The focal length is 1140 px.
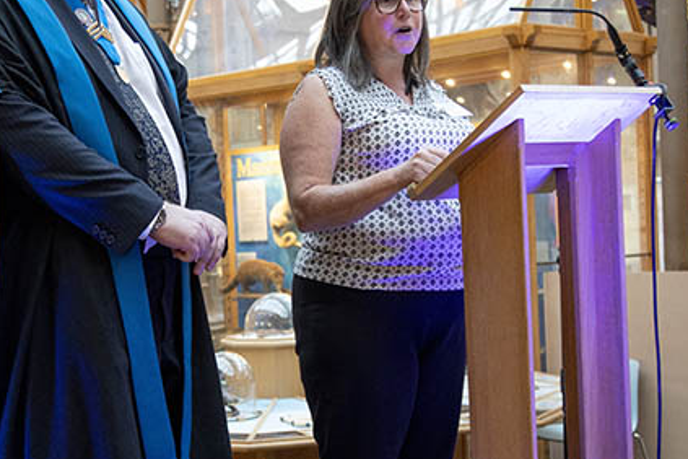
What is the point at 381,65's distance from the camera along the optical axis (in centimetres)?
234

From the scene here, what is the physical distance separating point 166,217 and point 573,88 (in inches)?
26.1

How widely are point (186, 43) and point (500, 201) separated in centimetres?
631

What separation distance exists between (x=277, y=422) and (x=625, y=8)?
334 cm

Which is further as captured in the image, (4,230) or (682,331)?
(682,331)

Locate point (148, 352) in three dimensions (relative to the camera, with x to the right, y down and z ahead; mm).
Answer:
(-327, 206, 1892)

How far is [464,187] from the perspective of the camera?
193cm

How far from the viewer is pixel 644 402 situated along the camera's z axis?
16.1 ft

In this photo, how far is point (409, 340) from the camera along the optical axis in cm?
220

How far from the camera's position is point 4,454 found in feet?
5.81

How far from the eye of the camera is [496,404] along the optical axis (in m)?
1.88

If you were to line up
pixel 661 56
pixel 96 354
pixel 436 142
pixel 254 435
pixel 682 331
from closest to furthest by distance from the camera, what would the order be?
pixel 96 354 → pixel 436 142 → pixel 254 435 → pixel 682 331 → pixel 661 56

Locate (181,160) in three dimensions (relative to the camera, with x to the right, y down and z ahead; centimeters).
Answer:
(-30, -13, 211)

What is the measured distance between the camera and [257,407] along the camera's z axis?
180 inches

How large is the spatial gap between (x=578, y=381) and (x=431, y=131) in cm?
58

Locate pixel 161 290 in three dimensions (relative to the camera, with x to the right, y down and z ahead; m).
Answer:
(-0.32, 0.11, 2.00)

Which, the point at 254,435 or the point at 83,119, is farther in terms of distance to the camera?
the point at 254,435

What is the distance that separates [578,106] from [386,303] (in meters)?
0.54

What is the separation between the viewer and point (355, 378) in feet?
7.11

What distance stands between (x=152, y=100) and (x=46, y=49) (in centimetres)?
26

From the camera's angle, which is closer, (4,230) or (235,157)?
(4,230)

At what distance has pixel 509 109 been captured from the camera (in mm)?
1738

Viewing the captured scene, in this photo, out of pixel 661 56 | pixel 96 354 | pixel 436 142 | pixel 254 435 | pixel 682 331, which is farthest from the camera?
pixel 661 56
